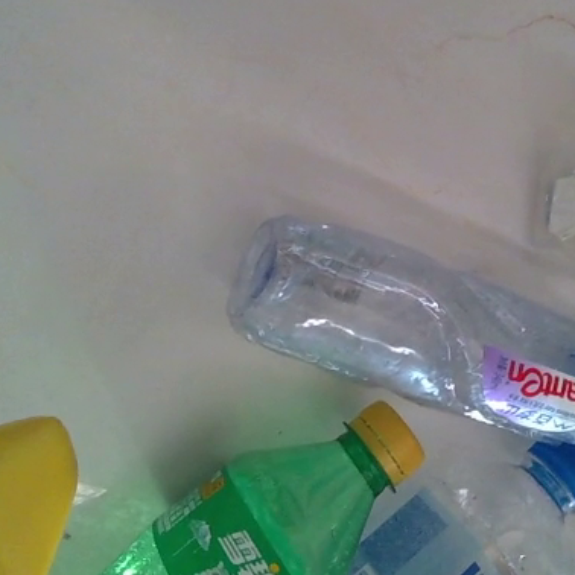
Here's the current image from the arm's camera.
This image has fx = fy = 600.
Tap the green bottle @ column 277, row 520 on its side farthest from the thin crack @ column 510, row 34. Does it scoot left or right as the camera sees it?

right

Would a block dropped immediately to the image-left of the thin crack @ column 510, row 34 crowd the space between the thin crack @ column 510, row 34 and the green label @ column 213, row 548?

yes

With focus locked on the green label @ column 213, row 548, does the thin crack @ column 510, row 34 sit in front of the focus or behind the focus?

behind the focus

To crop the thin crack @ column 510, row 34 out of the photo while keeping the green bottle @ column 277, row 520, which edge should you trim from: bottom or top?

top

